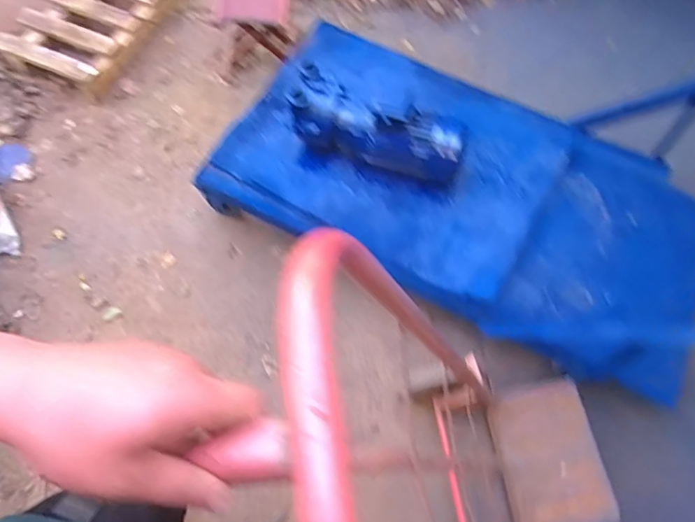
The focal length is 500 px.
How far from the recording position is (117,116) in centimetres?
182.7

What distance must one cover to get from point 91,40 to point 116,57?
99 mm

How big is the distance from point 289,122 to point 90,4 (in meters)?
1.048

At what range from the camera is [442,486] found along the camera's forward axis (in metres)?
1.267

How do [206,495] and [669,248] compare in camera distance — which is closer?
[206,495]

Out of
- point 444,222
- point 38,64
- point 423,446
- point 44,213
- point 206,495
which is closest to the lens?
point 206,495

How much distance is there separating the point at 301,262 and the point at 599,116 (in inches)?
64.45

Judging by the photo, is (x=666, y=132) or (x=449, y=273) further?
(x=666, y=132)

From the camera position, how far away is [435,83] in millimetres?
1717

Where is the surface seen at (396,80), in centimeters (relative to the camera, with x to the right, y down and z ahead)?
(16.6, -60.9, 168.5)

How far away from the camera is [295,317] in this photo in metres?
0.325

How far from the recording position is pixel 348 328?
1.571 metres

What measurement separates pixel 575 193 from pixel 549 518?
3.009 ft

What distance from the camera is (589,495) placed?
1.252 meters

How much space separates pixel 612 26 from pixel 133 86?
2030mm

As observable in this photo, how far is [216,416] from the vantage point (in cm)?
29.8

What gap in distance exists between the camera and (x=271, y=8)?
72.90 inches

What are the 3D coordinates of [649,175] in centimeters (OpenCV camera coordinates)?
(96.0, -27.2, 158.7)

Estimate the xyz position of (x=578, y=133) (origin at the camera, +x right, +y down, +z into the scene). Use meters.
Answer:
(0.786, -0.432, 1.700)

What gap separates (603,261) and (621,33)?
1.312 metres

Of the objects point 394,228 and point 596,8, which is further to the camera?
point 596,8

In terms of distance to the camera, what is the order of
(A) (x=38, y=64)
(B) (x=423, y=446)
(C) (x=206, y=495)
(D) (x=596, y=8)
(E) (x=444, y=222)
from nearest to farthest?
(C) (x=206, y=495) < (B) (x=423, y=446) < (E) (x=444, y=222) < (A) (x=38, y=64) < (D) (x=596, y=8)

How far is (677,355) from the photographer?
1.166 m
